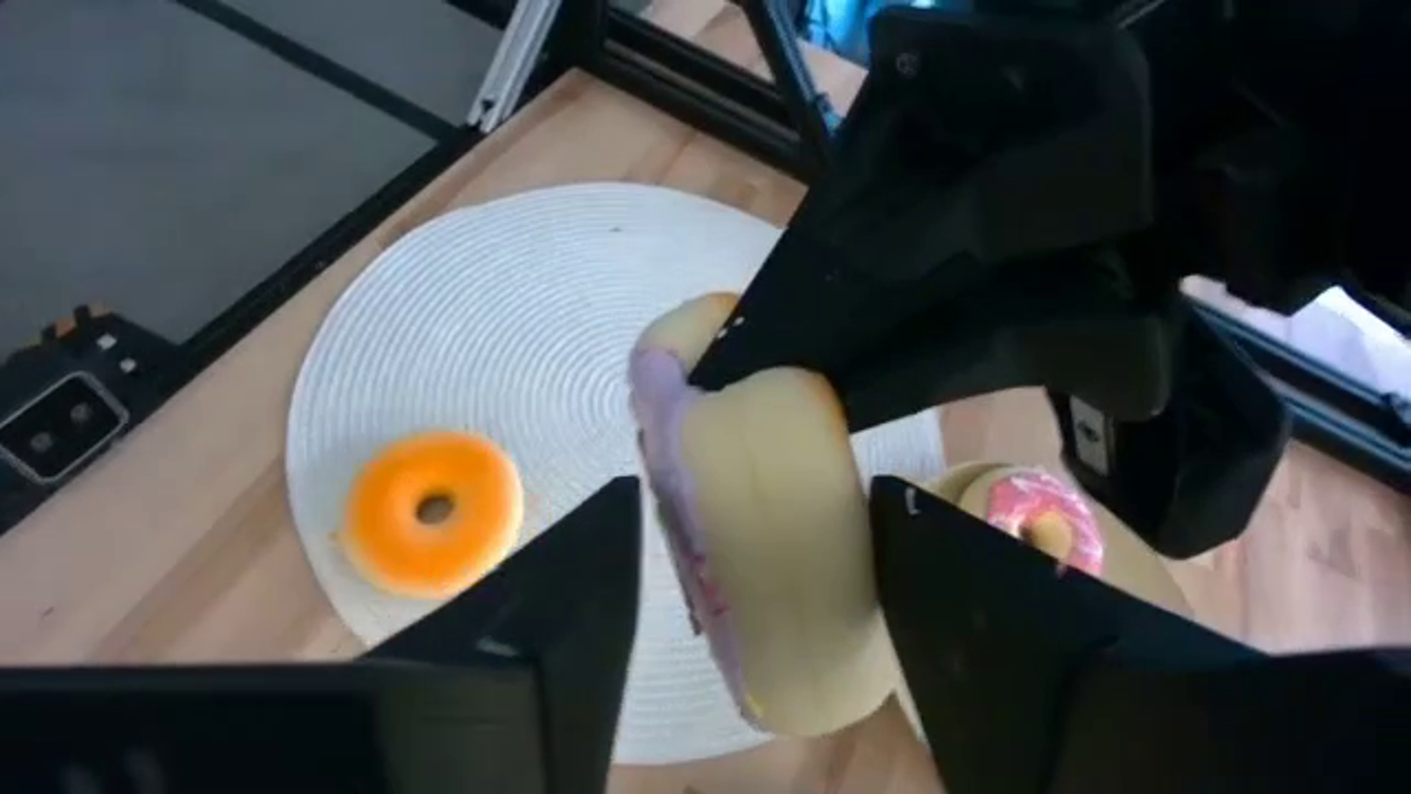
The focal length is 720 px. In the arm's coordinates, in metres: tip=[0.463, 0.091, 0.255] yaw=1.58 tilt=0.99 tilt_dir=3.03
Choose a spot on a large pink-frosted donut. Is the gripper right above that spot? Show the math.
Large pink-frosted donut: at (752, 530)
Going straight down, the gripper lands at: (771, 515)
Gap right in the picture ≈ -0.004 m
Gap up in the picture ≈ -0.004 m
Picture right, in the arm's axes = (cos(yaw), sin(yaw)) = (cos(1.58), sin(1.58)) = (-0.009, 1.000)
Picture up, in the arm's axes = (-sin(yaw), cos(yaw)) = (-1.000, -0.009)
Move = gap right × picture right + gap up × picture up = -0.004 × (-0.009, 1.000) + (-0.004) × (-1.000, -0.009) = (0.004, -0.004) m
Target = tip + move = (0.463, 0.091) + (0.004, -0.004) = (0.467, 0.087) m
Distance to move = √(0.004² + (-0.004)²) = 0.006 m
Lined up (within 0.02 m)? 0.006 < 0.02, so yes
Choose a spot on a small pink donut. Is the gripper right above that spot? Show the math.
Small pink donut: at (1032, 512)
Going straight down, the gripper lands at: (771, 515)
Gap right in the picture ≈ 0.214 m
Gap up in the picture ≈ 0.128 m
Picture right, in the arm's axes = (cos(yaw), sin(yaw)) = (cos(1.58), sin(1.58)) = (-0.009, 1.000)
Picture up, in the arm's axes = (-sin(yaw), cos(yaw)) = (-1.000, -0.009)
Move = gap right × picture right + gap up × picture up = 0.214 × (-0.009, 1.000) + 0.128 × (-1.000, -0.009) = (-0.130, 0.213) m
Target = tip + move = (0.463, 0.091) + (-0.130, 0.213) = (0.333, 0.304) m
Distance to move = √((-0.130)² + 0.213²) = 0.250 m
Lined up (within 0.02 m)? 0.250 ≥ 0.02, so no
